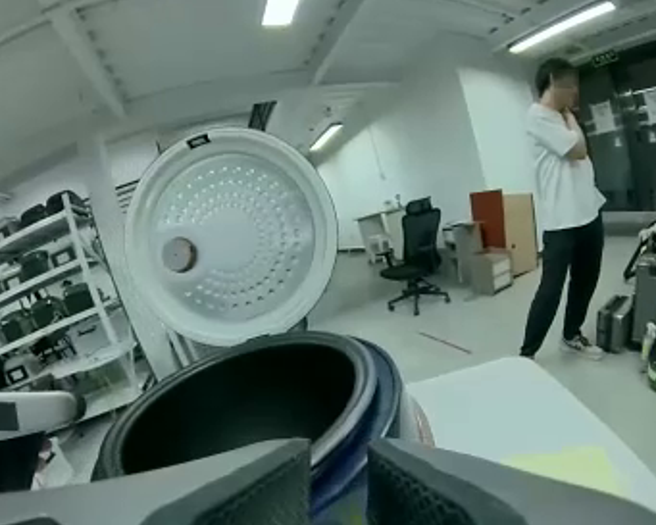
the spot at x=287, y=39 vs the spot at x=358, y=112 farther: spot at x=358, y=112
range to the spot at x=75, y=277 (m): 2.21
farther from viewpoint the spot at x=504, y=370 vs the spot at x=268, y=245: spot at x=504, y=370
straight-line distance the spot at x=514, y=110 to the spot at x=391, y=199 (m): 2.08
the spot at x=391, y=199 z-depth (m): 4.36
the spot at x=514, y=110 distance to camera (m): 2.90
